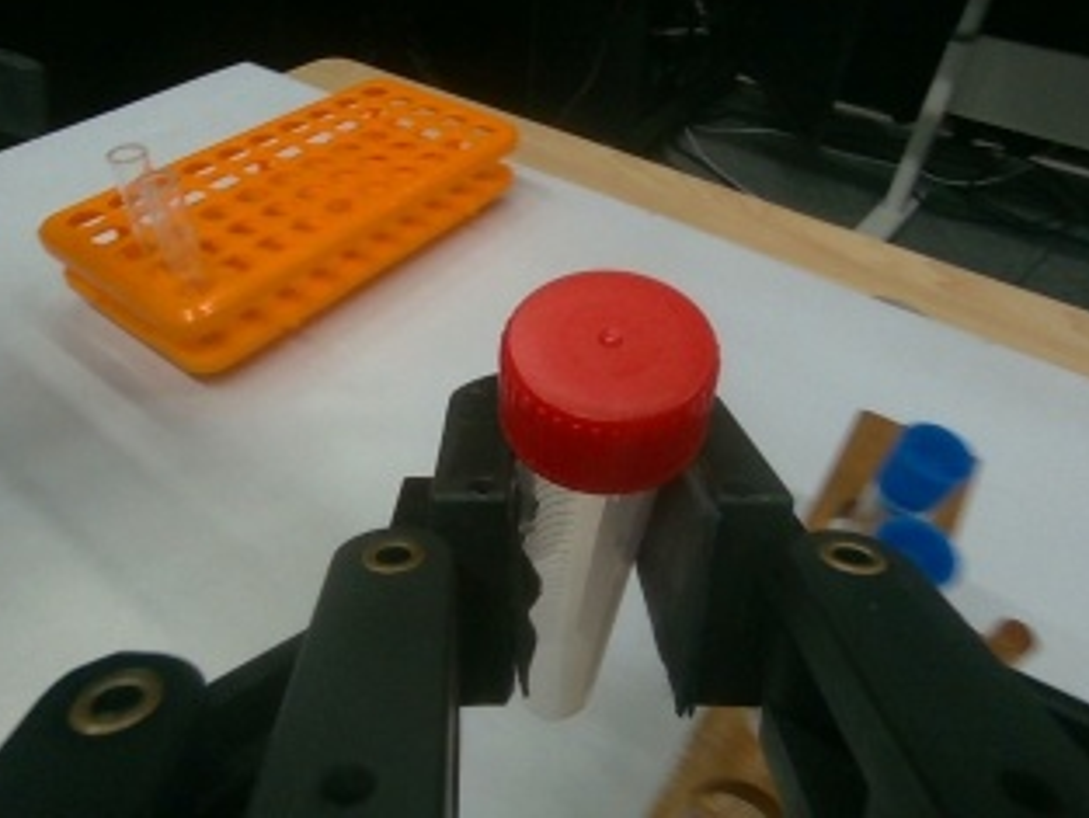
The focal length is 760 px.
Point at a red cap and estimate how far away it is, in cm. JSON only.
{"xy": [610, 349], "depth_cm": 7.4}
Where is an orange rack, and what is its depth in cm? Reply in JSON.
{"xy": [328, 193], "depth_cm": 39.3}
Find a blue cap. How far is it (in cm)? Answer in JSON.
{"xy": [930, 461], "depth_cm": 16.3}
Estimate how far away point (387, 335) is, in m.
0.384
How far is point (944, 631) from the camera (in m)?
0.060
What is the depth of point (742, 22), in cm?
190.7
